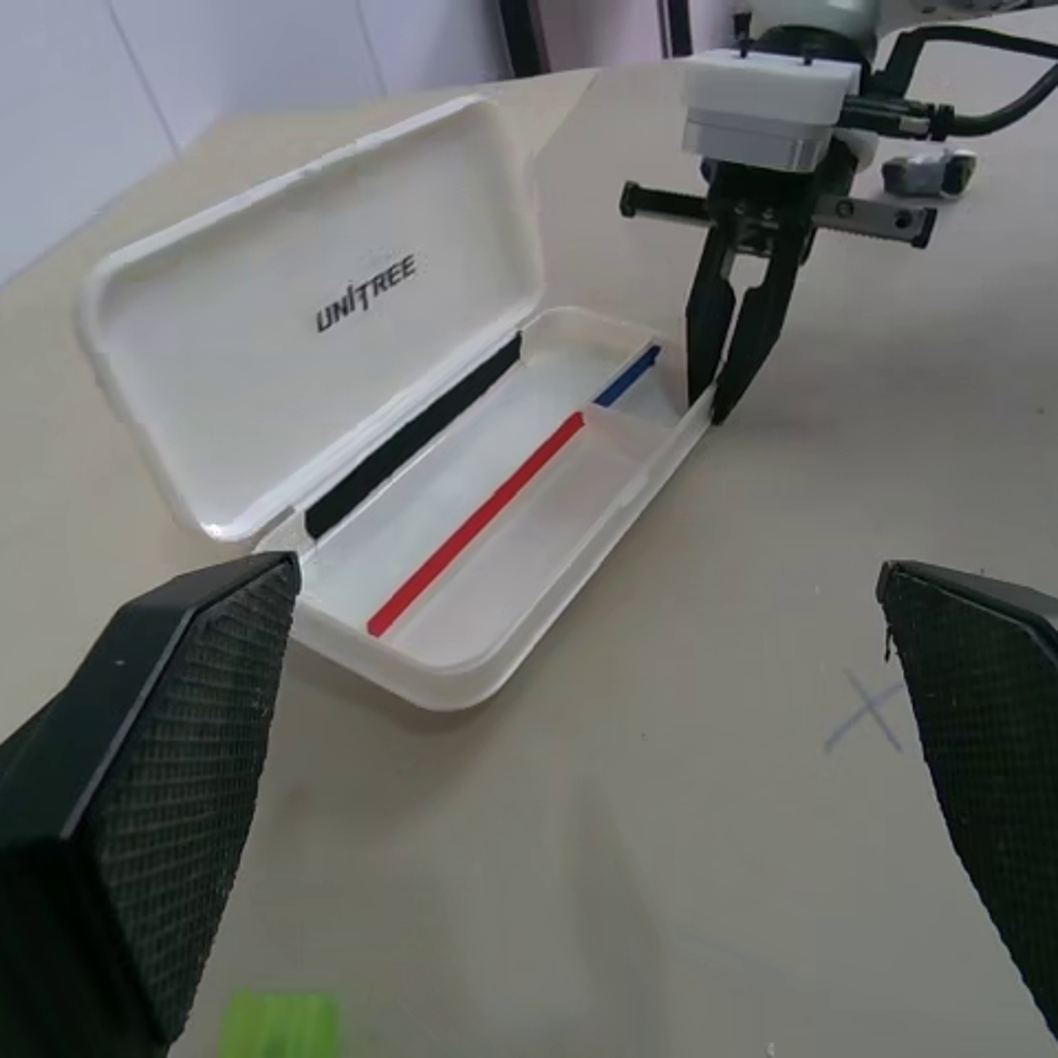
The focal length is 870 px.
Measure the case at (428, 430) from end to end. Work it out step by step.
True size ≈ 15.7 cm
Opposite edges: (247, 193), (563, 606)
Apparent size = sqrt((563 - 247)^2 + (606 - 193)^2) = 520 px
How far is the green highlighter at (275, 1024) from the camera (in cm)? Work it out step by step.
True size ≈ 2.5 cm
Opposite edges: (225, 1024), (338, 1024)
Apparent size = 338 - 225 = 113 px
Distance = focal length * true size / apparent size = 870 * 2.5 / 113 = 19.2 cm
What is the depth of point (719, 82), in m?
0.266
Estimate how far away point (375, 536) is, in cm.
32.4
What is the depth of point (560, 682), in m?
0.253
